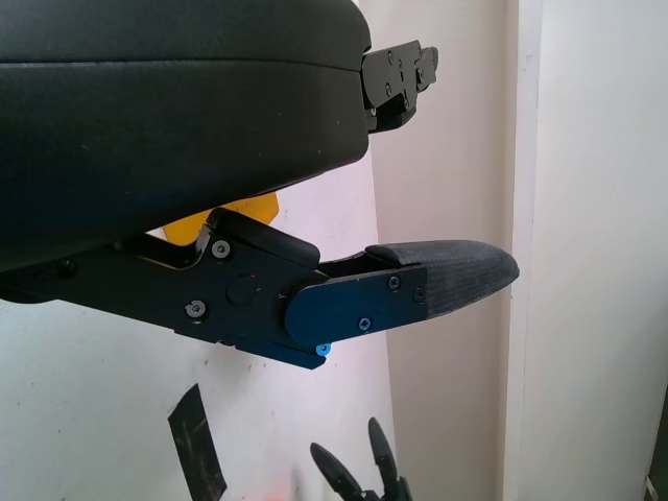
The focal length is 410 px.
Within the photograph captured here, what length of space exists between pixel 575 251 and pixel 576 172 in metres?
0.090

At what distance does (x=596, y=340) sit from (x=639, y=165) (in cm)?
21.1

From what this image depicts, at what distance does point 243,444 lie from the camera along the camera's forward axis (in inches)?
9.37

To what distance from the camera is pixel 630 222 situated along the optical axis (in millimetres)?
446

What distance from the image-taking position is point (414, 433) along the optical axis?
581 millimetres

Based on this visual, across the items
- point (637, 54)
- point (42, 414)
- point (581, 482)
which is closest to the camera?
point (42, 414)

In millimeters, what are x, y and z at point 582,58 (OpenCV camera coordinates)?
(249, -187, 404)

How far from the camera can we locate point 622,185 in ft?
1.426

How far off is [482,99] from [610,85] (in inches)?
4.98

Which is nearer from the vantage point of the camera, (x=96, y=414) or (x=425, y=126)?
(x=96, y=414)

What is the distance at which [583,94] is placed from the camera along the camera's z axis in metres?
0.413

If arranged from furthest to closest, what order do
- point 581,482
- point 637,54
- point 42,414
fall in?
point 581,482, point 637,54, point 42,414

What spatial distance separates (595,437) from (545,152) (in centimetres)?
38.8

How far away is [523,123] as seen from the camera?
396 millimetres

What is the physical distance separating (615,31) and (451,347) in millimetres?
380

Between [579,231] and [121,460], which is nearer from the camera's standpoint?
[121,460]

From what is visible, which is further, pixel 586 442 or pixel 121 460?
pixel 586 442

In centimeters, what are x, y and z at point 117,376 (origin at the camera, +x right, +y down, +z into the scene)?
(-8.4, 5.1, 15.9)

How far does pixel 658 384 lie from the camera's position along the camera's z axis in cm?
50.1

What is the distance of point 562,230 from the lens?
45.8 cm

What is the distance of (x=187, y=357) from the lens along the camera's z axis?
0.196m

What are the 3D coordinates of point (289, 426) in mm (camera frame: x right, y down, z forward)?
(-31, 128, 290)

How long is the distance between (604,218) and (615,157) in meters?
0.067
